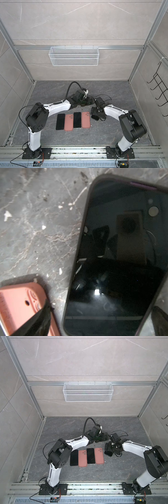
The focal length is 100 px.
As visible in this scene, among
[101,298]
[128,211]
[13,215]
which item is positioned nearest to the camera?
[128,211]

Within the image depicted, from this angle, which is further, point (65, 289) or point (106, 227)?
point (65, 289)

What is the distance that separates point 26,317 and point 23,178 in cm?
15.0

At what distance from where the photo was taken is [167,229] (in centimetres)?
6.9

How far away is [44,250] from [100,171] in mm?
87

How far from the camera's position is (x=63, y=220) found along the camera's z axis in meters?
0.103

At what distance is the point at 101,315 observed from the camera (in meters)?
0.107

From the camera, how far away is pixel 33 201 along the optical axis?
0.367ft

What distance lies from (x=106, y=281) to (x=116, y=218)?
0.180 ft

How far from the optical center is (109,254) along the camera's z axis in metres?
0.091

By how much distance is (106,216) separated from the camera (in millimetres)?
86

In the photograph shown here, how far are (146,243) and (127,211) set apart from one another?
0.029 m

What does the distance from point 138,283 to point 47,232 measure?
3.91 inches

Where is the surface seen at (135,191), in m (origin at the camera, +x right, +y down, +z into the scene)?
(0.039, -0.043, 0.073)

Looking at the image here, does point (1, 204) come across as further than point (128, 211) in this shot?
Yes

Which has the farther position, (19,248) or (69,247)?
(19,248)

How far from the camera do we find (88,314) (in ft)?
0.371

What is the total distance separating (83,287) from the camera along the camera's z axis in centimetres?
10.9

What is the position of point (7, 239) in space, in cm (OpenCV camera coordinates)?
(-8.4, -1.4, 13.6)

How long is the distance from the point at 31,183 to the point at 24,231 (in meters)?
0.045

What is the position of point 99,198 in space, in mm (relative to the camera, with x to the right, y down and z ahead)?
(13, -42, 85)

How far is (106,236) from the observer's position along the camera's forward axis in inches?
3.50

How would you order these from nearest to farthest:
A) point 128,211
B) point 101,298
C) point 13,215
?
point 128,211, point 101,298, point 13,215
